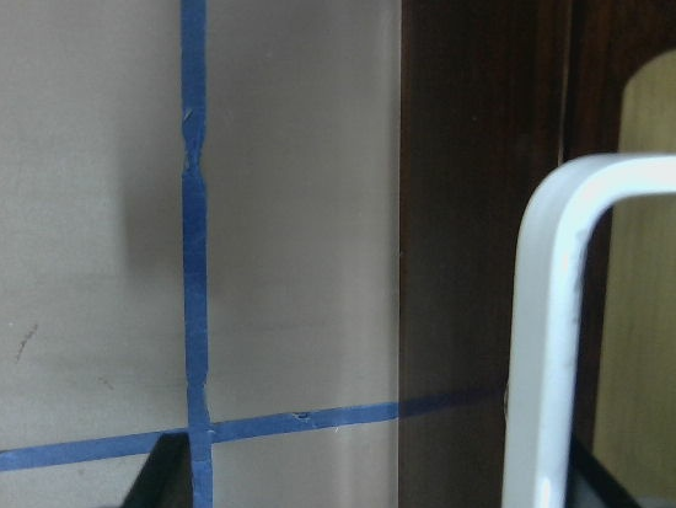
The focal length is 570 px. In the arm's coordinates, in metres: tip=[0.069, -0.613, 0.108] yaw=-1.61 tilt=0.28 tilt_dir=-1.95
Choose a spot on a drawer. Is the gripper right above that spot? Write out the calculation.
Drawer: pixel (478, 188)
Where the gripper would land: (279, 315)
Error right in the image: about 0.059 m
Error up in the image: about 0.065 m
Image right, in the arm's axes = (cos(yaw), sin(yaw)) = (cos(-1.61), sin(-1.61)) = (-0.039, -0.999)
Image up, in the arm's axes = (-sin(yaw), cos(yaw)) = (0.999, -0.039)
Move = error right * image right + error up * image up = 0.059 * (-0.039, -0.999) + 0.065 * (0.999, -0.039) = (0.063, -0.061) m
Goal = tip + move = (0.069, -0.613) + (0.063, -0.061) = (0.132, -0.674) m
Distance to move = sqrt(0.063^2 + (-0.061)^2) = 0.088 m
Lined up (within 0.02 m)? 0.088 >= 0.02, so no
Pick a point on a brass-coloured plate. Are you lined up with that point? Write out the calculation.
Brass-coloured plate: pixel (658, 309)
Where the gripper would land: (279, 315)
Error right in the image: about 0.055 m
Error up in the image: about 0.048 m
Image right, in the arm's axes = (cos(yaw), sin(yaw)) = (cos(-1.61), sin(-1.61)) = (-0.039, -0.999)
Image up, in the arm's axes = (-sin(yaw), cos(yaw)) = (0.999, -0.039)
Move = error right * image right + error up * image up = 0.055 * (-0.039, -0.999) + 0.048 * (0.999, -0.039) = (0.046, -0.057) m
Goal = tip + move = (0.069, -0.613) + (0.046, -0.057) = (0.115, -0.670) m
Distance to move = sqrt(0.046^2 + (-0.057)^2) = 0.073 m
Lined up (within 0.02 m)? 0.073 >= 0.02, so no
